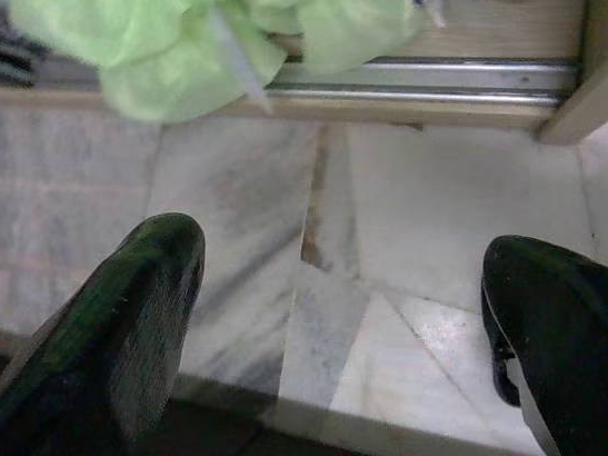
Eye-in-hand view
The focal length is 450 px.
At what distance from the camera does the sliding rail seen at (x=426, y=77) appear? Estimated at 566 mm.
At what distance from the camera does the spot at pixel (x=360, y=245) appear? Estimated at 676 mm.
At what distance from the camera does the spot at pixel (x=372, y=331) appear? Estimated at 664 mm.
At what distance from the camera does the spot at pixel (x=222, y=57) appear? Estimated at 458 mm.
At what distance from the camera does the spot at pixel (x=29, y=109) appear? Estimated at 844 mm.
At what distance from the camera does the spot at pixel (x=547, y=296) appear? Estimated at 77 mm.
